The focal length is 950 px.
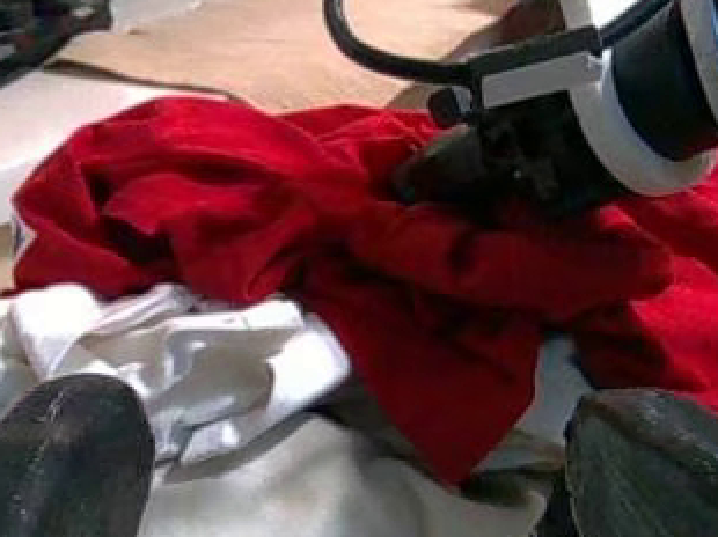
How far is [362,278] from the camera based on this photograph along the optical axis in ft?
1.094

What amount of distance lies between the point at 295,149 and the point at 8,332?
13.5cm

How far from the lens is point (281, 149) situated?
382 mm

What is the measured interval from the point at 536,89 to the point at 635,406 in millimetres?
198

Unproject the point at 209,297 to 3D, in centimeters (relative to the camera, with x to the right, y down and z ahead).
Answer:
(-5.4, 1.1, 33.5)

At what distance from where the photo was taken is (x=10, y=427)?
79mm

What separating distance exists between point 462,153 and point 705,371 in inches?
4.22

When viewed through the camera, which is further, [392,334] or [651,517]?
[392,334]

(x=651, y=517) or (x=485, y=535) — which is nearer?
(x=651, y=517)

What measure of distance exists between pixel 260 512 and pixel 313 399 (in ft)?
0.143

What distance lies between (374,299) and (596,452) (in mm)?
232

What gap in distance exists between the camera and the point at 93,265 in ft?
1.146

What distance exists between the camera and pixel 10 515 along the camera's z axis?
0.066 meters

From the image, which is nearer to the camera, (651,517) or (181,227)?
(651,517)

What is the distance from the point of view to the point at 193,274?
0.339 metres

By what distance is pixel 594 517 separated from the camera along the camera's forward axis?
0.097 metres

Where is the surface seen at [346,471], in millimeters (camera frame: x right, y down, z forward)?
(-4, 66, 306)

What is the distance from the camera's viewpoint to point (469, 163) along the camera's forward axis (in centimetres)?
32.6

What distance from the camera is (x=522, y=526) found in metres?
0.321

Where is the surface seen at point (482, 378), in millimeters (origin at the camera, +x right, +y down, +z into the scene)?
(40, 36, 313)

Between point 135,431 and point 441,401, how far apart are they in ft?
0.740
